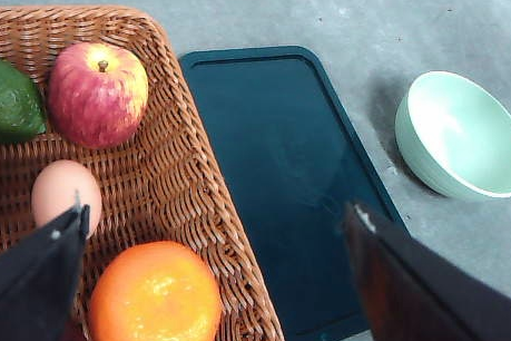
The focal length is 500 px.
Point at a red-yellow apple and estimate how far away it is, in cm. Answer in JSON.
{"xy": [99, 79], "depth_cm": 34.0}
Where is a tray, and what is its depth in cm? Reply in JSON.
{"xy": [290, 153], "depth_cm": 46.4}
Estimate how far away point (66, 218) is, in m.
0.115
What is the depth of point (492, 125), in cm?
56.2
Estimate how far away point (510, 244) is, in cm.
50.2
